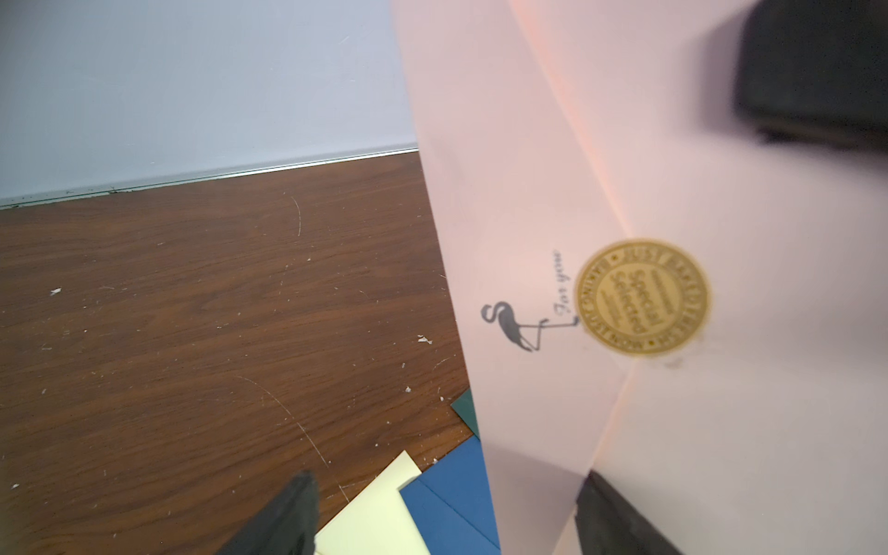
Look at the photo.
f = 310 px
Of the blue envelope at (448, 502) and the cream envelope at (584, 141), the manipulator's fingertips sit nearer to the cream envelope.
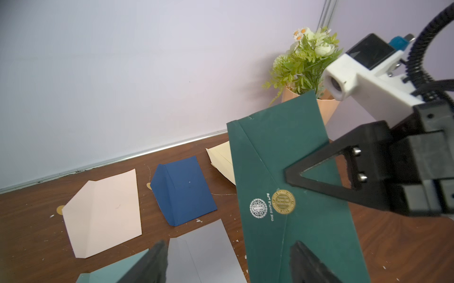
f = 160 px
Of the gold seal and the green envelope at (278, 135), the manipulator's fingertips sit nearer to the gold seal.
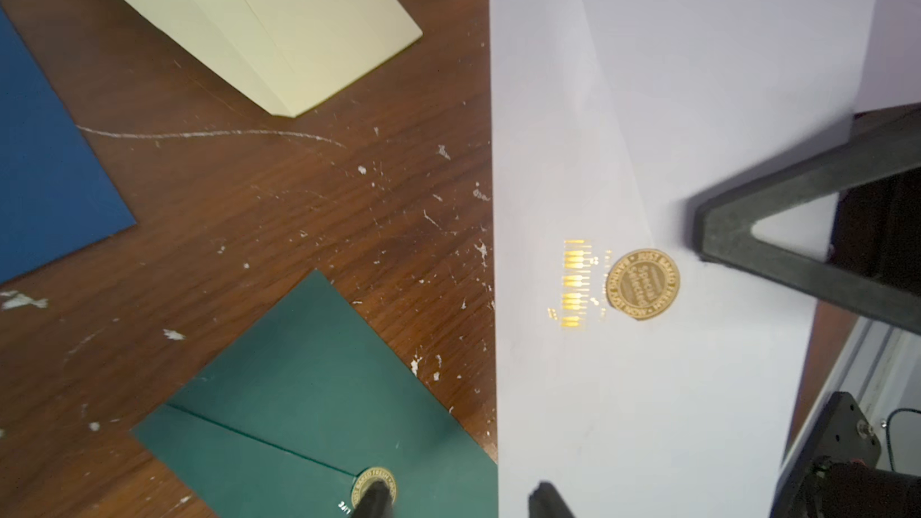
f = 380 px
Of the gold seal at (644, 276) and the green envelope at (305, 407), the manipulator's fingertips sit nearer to the gold seal.
